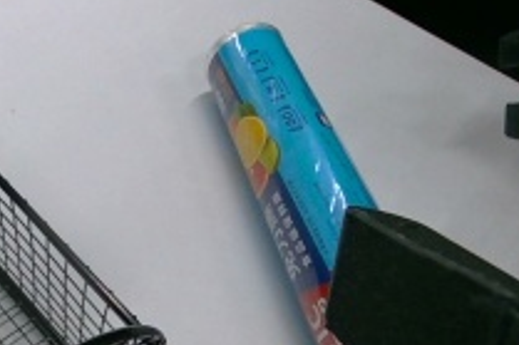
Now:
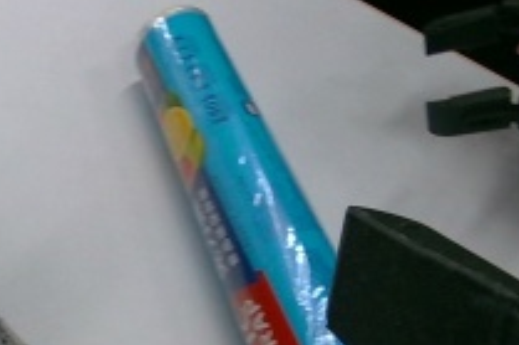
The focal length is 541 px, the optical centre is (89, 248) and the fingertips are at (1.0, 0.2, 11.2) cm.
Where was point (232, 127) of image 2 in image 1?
[307, 136]
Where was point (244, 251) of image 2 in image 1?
[318, 252]
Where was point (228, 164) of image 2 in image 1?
[303, 170]
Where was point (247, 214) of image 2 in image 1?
[321, 217]
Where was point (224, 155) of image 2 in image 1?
[299, 161]
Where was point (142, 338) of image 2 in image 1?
[213, 332]
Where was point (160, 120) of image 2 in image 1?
[231, 128]
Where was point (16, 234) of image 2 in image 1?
[89, 228]
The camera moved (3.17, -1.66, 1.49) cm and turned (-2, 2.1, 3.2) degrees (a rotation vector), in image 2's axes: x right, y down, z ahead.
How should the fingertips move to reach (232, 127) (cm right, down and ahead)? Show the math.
In image 1: (307, 136)
Lens distortion: small
Without the rotation = (307, 136) rotated by (2, -2.1, -3.2) degrees = (279, 106)
Shift in x = 279 - 232 = 47 px
Pixels from centre = 279 - 89 = 190 px
Depth = (focal length × move right - pixels from centre × move ahead) / shift = (541 × 3.17 - 190 × 1.49) / 47 = (1714.97 - 283.1) / 47 = 1431.87 / 47 = 30.5 cm
Right of the camera = (x - centre x) × depth / focal length = (232 - 89) × 30.5 / 541 = 8.1 cm
Down from the camera = (y - centre y) × depth / focal length = (127 - 248) × 30.5 / 541 = -6.8 cm
From the fingertips = (right, down, depth) - fingertips = (8.1, -6.8, 30.5) - (1.0, 0.2, 11.2) = (7.1, -7.0, 19.3) cm
If I closed now, would that point be between the fingertips? no
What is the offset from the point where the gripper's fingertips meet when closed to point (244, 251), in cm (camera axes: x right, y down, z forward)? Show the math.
In image 1: (318, 252)
Lens distortion: small
Without the rotation = (318, 252) rotated by (2, -2.1, -3.2) degrees = (294, 221)
Shift in x = 294 - 244 = 50 px
Pixels from centre = 294 - 89 = 205 px
Depth = (focal length × move right - pixels from centre × move ahead) / shift = (541 × 3.17 - 205 × 1.49) / 50 = (1714.97 - 305.45) / 50 = 1409.52 / 50 = 28.2 cm
Right of the camera = (x - centre x) × depth / focal length = (244 - 89) × 28.2 / 541 = 8.1 cm
Down from the camera = (y - centre y) × depth / focal length = (251 - 248) × 28.2 / 541 = 0.2 cm
From the fingertips = (right, down, depth) - fingertips = (8.1, 0.2, 28.2) - (1.0, 0.2, 11.2) = (7.1, 0.0, 17.0) cm
If I closed now, would that point be between the fingertips? no
